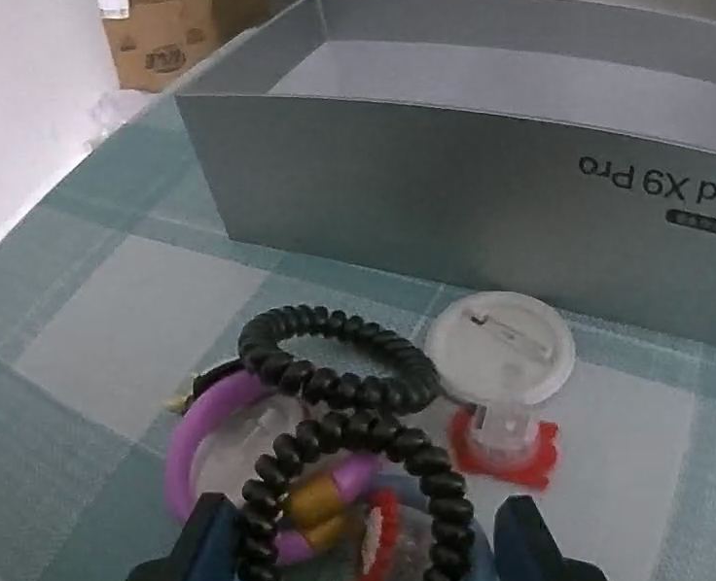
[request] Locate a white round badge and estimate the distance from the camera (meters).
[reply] (500, 349), 0.162 metres
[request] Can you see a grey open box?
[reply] Yes.
